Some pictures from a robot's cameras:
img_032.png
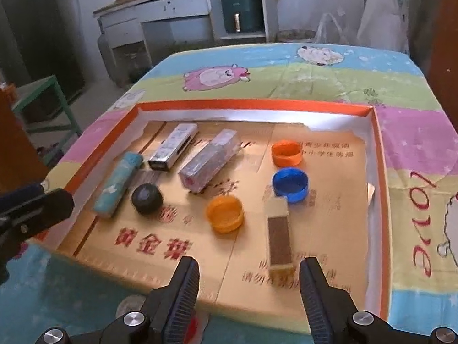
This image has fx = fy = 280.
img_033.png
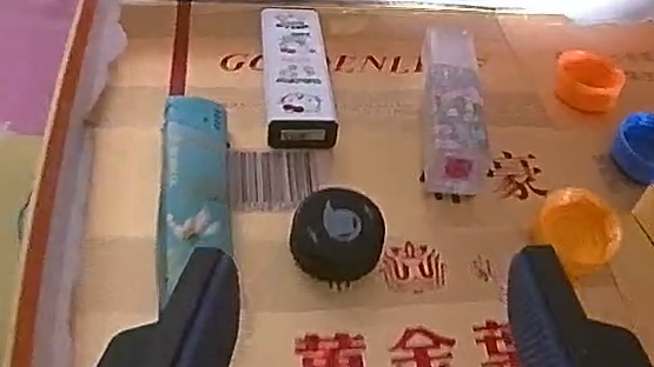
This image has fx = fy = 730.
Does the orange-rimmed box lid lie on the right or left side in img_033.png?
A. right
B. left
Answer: B. left
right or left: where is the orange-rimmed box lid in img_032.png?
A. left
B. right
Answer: B. right
